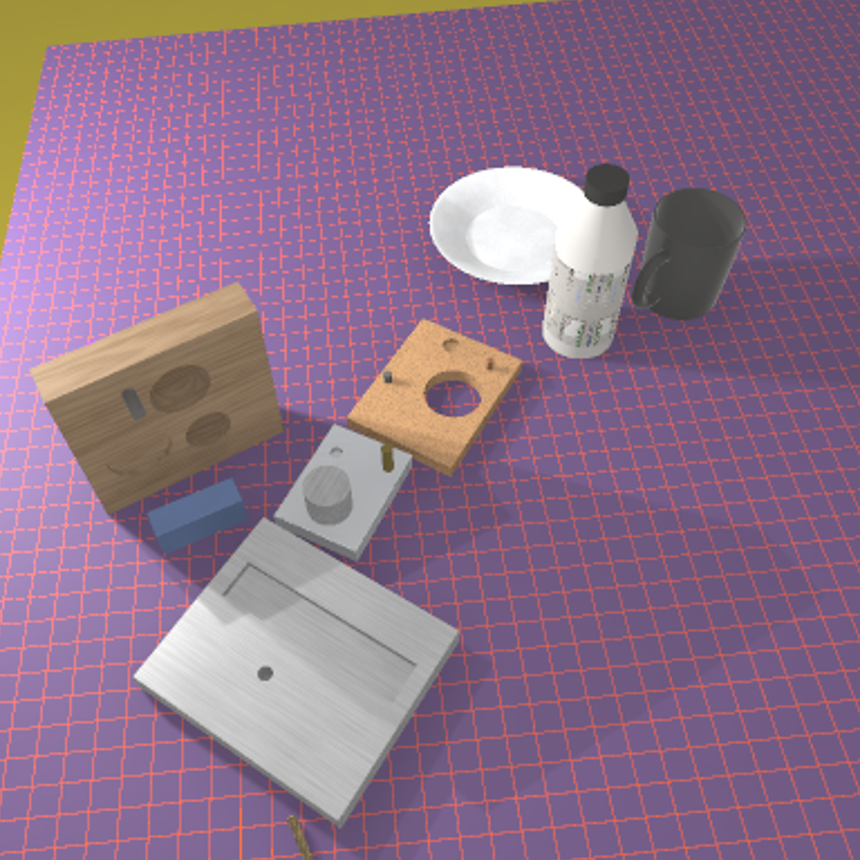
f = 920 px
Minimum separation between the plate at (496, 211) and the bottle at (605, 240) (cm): 1.5
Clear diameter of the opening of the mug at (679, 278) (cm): 6.8
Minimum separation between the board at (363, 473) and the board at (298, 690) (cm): 0.6
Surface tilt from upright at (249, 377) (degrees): 0
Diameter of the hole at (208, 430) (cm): 3.6
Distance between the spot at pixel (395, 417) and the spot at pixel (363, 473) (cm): 5.7
